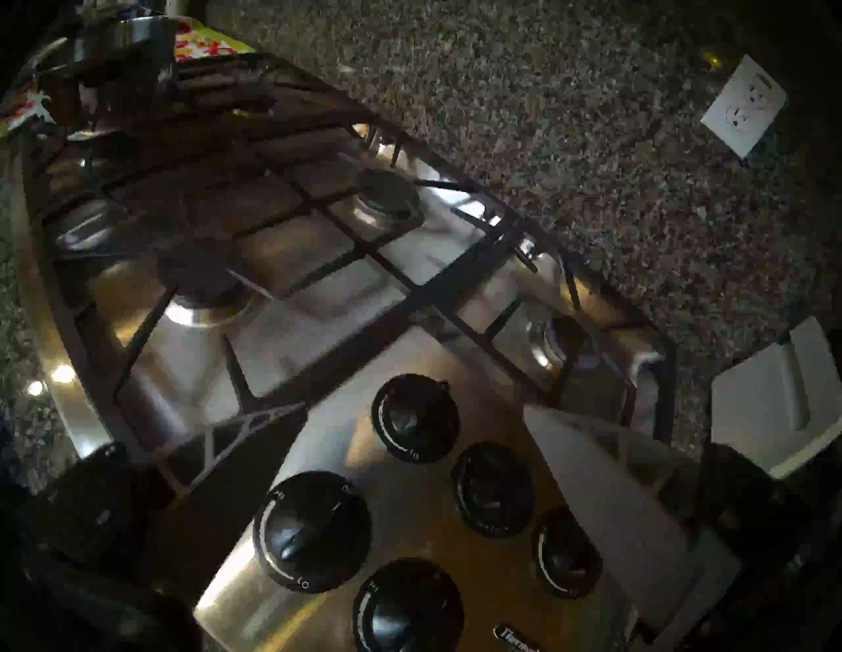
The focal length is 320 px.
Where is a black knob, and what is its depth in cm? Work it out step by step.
Position in the image: (314, 529)
Opposite edges: (256, 553), (369, 511)
Size in pixels = √((369 - 256)² + (553 - 511)²) = 121 px
Real size ≈ 6.9 cm
Distance from the camera = focal length · real size / size in pixels = 320 · 6.9 / 121 = 18.2 cm
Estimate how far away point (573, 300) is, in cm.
36.6
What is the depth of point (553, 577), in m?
0.192
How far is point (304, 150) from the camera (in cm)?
37.1
